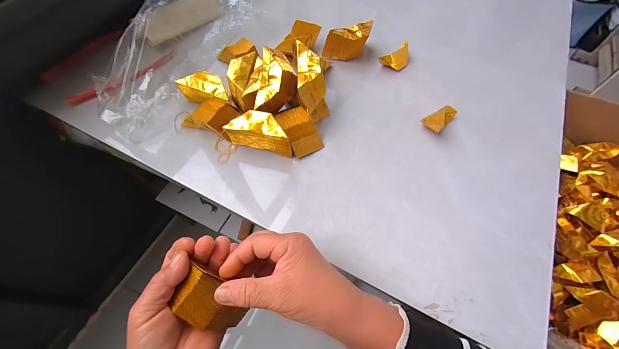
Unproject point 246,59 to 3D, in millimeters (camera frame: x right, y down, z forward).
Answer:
(-99, -179, 425)

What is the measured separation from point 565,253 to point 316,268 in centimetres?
42.1

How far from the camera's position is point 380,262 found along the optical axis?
1.041ft

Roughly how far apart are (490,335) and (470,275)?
5.9cm

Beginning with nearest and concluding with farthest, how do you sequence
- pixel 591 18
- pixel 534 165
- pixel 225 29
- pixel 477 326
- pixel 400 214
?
pixel 477 326 < pixel 400 214 < pixel 534 165 < pixel 225 29 < pixel 591 18

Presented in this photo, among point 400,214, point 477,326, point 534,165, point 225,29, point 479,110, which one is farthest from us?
point 225,29

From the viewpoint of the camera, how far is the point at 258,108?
372mm

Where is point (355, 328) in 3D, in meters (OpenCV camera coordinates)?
(0.038, 0.128, 0.229)

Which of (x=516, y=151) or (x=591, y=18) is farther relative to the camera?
(x=591, y=18)

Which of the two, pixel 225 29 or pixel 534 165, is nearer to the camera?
pixel 534 165

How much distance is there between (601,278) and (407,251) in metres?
0.314

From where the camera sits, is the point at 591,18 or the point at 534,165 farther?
the point at 591,18

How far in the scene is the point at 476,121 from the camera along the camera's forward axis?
42.0 centimetres

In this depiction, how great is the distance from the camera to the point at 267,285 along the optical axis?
9.11 inches

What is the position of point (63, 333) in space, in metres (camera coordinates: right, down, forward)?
(-0.639, 0.412, 0.707)

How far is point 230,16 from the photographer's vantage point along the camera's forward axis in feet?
1.811

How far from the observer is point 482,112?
0.428 metres

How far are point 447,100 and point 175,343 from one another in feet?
1.562

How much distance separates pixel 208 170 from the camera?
1.224 ft

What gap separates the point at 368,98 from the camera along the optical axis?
44.3cm

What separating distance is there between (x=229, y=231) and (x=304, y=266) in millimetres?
366

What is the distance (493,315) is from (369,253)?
0.457 feet

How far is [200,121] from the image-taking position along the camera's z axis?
390mm
